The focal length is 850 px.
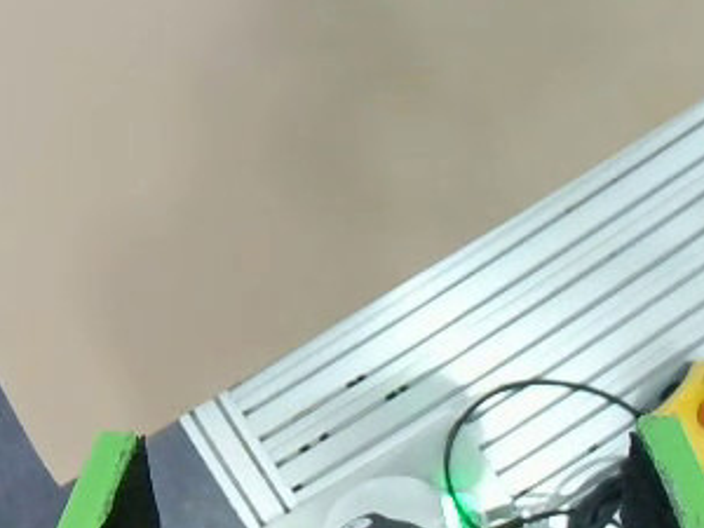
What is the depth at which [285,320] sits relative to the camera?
68.5 cm

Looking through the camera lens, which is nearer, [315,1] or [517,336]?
[315,1]

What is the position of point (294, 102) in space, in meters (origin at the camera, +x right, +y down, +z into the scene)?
(-0.048, -0.132, 0.688)

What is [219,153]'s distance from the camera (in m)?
0.693

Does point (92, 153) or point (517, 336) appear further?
point (517, 336)

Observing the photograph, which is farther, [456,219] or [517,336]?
[517,336]

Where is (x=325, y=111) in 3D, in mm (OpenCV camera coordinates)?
(-22, -124, 685)

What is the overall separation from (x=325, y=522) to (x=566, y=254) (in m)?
0.350

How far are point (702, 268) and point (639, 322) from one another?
0.083m

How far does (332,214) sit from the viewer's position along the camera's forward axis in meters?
0.683

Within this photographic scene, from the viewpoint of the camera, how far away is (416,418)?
0.813 m

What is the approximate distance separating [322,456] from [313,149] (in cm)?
31.3

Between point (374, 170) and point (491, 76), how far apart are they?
4.82 inches

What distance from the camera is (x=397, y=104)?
0.679 metres

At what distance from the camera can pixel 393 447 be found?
2.672ft

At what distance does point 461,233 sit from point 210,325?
217mm

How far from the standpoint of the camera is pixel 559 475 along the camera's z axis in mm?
798

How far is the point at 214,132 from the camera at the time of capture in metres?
0.694

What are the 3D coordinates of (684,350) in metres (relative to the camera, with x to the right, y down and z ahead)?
(0.324, 0.088, 0.788)

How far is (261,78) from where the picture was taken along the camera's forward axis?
691 millimetres
